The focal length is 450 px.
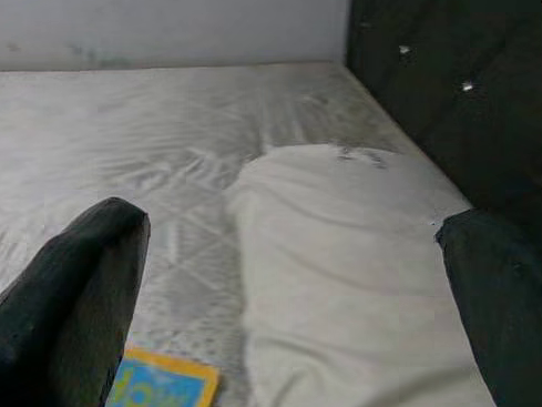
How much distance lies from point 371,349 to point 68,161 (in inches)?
31.41

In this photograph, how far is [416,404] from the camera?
13.76 inches

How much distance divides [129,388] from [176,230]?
301 millimetres

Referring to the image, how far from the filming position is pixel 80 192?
85.1 cm

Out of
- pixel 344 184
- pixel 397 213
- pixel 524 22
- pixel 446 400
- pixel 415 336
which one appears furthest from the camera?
pixel 524 22

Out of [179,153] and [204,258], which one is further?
[179,153]

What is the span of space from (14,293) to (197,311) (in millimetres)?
579

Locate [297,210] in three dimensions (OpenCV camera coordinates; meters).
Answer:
(0.033, 0.008, 0.565)

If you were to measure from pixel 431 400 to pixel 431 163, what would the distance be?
0.690 meters

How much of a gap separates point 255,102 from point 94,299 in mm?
1192

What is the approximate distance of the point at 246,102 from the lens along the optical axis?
122.5 cm

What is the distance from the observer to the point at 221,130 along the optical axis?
3.559ft

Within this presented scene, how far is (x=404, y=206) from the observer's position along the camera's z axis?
546 millimetres

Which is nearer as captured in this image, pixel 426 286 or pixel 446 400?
pixel 446 400

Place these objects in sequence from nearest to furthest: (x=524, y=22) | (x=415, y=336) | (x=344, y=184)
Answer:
(x=415, y=336) → (x=344, y=184) → (x=524, y=22)

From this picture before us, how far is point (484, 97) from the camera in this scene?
78.2cm

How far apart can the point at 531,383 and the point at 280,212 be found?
1.645 feet

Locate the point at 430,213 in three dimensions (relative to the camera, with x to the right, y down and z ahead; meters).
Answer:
(0.188, 0.012, 0.533)

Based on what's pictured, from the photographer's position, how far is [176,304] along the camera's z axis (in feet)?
2.064

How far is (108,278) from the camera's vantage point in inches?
3.00

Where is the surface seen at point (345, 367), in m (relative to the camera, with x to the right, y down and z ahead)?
(0.063, 0.139, 0.380)

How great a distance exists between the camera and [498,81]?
2.453 feet

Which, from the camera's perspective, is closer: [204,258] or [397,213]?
[397,213]
